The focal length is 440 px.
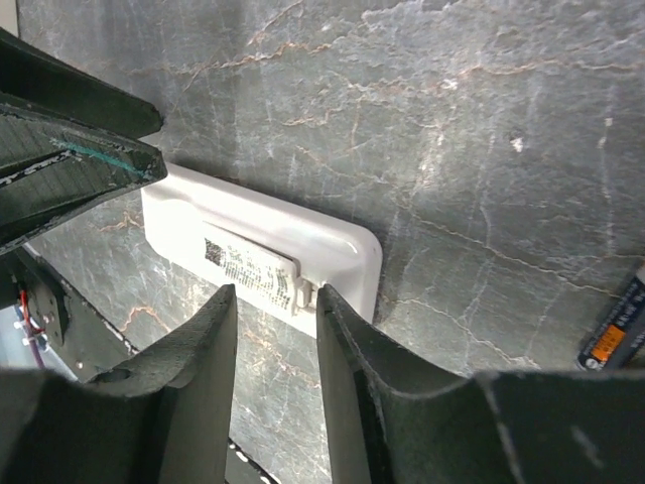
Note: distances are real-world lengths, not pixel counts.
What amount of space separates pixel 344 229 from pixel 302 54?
0.06 m

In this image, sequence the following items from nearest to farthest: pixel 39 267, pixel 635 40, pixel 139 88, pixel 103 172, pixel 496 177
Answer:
pixel 635 40 → pixel 496 177 → pixel 103 172 → pixel 139 88 → pixel 39 267

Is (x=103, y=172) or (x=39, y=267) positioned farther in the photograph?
(x=39, y=267)

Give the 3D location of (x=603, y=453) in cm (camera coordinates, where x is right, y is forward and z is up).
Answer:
(2.0, 3.3, -1.5)

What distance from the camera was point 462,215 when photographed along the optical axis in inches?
5.48

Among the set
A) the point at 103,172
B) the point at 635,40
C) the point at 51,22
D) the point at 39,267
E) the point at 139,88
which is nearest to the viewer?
the point at 635,40

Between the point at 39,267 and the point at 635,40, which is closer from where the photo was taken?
the point at 635,40

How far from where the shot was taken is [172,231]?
20.1 centimetres

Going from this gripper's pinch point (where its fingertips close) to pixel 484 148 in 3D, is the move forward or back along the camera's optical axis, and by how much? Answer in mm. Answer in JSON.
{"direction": "back", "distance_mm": 19}

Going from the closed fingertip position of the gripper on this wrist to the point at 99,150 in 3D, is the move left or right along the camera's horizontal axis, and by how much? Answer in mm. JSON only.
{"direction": "left", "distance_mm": 68}

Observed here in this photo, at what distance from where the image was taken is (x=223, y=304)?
0.12 meters

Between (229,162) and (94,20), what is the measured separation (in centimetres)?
11.9

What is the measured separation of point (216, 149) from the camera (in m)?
0.20

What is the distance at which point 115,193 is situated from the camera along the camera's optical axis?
16.9cm

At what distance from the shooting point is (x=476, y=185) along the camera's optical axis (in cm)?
13.4

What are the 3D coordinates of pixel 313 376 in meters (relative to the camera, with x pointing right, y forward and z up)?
(-0.004, 0.205, -0.063)

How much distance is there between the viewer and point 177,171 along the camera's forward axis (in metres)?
0.20

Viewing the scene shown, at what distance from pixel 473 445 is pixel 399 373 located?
0.136 ft

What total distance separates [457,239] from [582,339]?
44 millimetres

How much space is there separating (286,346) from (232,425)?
0.09 meters

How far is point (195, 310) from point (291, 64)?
0.15 m

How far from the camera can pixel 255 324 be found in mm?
220

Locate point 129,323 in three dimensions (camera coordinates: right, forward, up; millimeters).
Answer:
(-144, 312, -61)

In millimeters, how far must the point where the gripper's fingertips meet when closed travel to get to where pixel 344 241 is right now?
29

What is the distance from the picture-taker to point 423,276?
154 mm

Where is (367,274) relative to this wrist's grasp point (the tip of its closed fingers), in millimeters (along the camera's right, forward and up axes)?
(31, 2, 6)

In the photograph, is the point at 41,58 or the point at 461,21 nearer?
the point at 461,21
